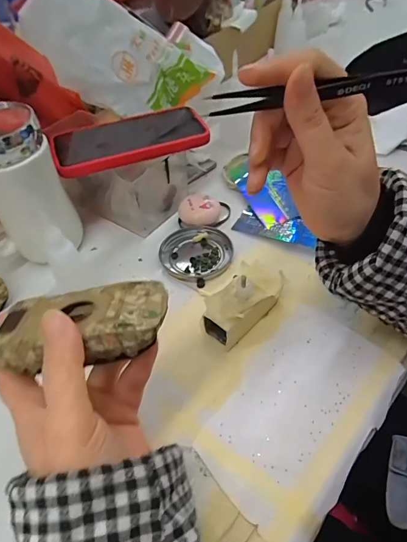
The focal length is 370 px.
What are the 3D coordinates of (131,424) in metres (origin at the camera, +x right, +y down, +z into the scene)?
(-0.044, 0.096, 0.216)

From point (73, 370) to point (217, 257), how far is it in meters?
0.260

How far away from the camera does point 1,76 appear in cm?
42.0

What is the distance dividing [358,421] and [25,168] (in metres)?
0.367

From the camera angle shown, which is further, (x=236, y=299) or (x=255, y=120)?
(x=236, y=299)

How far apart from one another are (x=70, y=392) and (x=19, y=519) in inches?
2.30

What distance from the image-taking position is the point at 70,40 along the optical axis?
47.1 centimetres

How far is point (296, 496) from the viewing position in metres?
0.236

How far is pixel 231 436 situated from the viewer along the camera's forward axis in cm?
27.1

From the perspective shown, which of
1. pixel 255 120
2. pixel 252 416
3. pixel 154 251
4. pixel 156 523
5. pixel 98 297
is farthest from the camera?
pixel 154 251

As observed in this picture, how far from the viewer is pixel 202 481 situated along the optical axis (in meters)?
0.248

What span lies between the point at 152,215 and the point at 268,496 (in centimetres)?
32.6

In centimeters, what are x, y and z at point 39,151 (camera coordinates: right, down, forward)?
(-15.2, -10.7, 36.8)

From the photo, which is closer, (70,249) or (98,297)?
(98,297)

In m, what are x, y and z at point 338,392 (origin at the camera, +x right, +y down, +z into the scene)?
(0.112, 0.101, 0.289)

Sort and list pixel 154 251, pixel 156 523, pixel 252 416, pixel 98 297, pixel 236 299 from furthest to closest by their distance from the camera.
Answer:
pixel 154 251 > pixel 236 299 > pixel 252 416 > pixel 98 297 > pixel 156 523

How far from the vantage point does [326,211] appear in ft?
0.836

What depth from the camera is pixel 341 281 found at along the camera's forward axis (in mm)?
281

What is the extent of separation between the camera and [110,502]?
0.483ft

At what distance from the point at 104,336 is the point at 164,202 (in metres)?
0.295

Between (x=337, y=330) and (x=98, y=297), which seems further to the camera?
(x=337, y=330)

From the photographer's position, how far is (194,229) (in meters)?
0.435

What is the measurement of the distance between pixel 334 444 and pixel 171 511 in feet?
0.505
